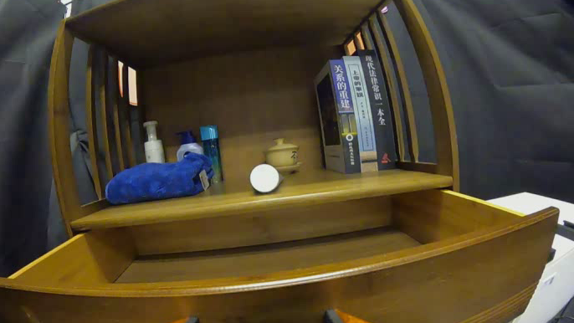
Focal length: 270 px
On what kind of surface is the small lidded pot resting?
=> A wooden shelf
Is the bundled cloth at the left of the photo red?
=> No, the bundled cloth at the left is blue.
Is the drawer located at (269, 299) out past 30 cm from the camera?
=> no
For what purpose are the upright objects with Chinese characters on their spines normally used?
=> Reading
